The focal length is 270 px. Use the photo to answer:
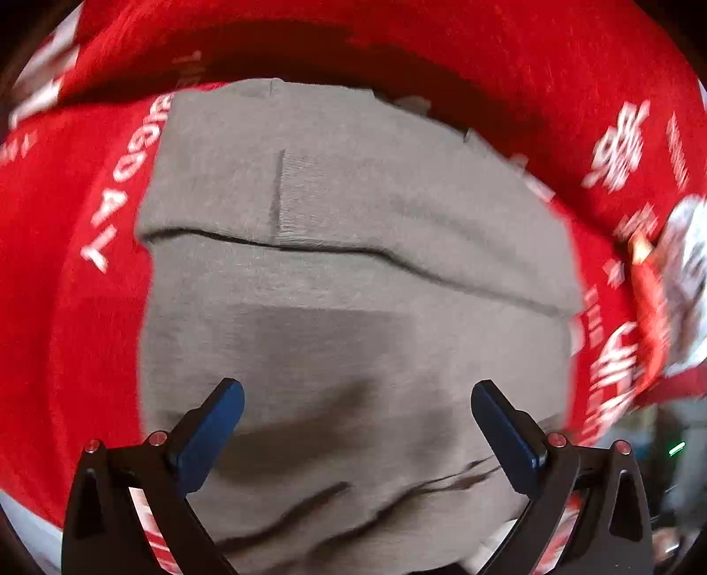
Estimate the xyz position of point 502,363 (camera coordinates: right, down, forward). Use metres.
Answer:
(0.134, 0.060, 0.219)

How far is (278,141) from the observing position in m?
0.165

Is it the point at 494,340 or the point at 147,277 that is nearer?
the point at 147,277

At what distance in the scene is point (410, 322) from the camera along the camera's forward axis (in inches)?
7.40

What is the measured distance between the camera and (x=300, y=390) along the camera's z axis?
152 millimetres

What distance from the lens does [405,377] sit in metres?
0.179

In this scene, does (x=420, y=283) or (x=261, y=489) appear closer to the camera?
(x=261, y=489)

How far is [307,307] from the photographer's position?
0.163 metres

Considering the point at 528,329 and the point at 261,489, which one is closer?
the point at 261,489

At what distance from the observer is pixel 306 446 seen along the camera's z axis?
0.146 meters

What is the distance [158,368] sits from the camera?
0.125m

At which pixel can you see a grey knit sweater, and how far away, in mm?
[354, 274], 177 mm

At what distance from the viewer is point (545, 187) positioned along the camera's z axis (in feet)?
1.087

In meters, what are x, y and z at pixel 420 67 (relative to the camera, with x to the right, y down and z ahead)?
(0.061, -0.216, 0.184)

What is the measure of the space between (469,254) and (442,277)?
35 millimetres

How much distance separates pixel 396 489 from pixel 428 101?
35.9 cm

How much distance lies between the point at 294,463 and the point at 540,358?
0.268 metres

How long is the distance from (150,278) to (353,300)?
138 millimetres
